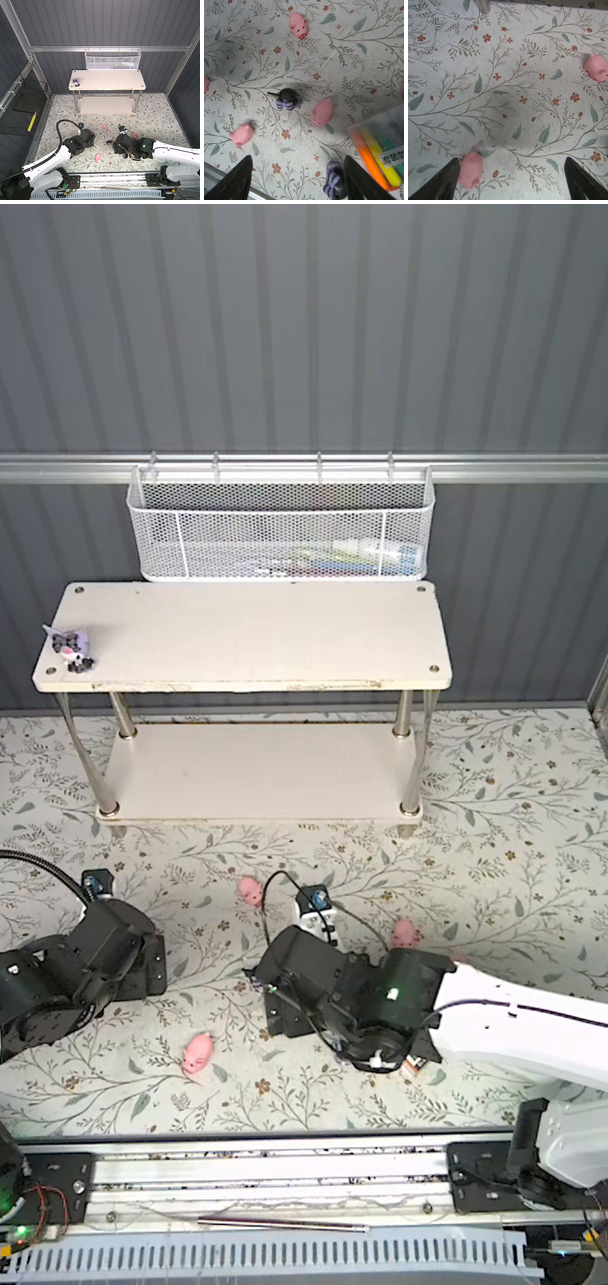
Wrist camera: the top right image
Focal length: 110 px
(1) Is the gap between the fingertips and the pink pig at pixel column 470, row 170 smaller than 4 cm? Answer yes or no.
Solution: No
